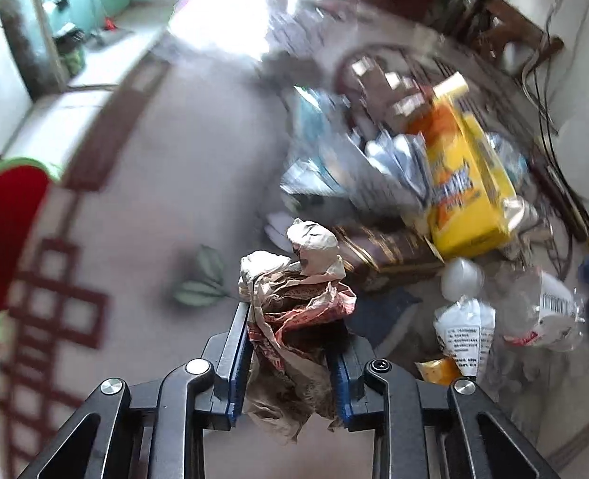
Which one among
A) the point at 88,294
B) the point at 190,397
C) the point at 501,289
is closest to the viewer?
the point at 190,397

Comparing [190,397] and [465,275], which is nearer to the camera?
[190,397]

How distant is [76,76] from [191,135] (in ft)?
6.028

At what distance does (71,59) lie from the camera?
1.076 m

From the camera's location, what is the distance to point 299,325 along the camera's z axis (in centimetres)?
9.4

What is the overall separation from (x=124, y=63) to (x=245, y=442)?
193.6cm

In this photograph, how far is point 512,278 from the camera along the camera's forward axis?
17.8 centimetres

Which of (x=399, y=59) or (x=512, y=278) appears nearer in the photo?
(x=512, y=278)

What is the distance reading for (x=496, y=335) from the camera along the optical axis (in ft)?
0.662

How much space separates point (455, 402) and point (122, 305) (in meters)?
0.180

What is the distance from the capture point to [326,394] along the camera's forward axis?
0.096 m

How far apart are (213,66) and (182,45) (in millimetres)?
72

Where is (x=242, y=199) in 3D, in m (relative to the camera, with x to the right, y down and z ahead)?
(-0.038, -0.029, 0.205)

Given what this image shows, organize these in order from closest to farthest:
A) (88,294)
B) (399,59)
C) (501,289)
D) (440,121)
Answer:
(88,294), (501,289), (440,121), (399,59)

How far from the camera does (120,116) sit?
0.216 metres

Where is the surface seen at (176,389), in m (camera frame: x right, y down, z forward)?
(-0.032, 0.042, 0.067)

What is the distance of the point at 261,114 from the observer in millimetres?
246

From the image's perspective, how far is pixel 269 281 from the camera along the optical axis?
0.330 ft

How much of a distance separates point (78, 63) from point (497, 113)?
6.699 feet

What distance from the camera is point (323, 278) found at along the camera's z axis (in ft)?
0.332

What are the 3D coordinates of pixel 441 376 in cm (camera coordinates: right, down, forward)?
(9.5, 8.8, 15.3)

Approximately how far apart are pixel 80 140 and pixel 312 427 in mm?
295
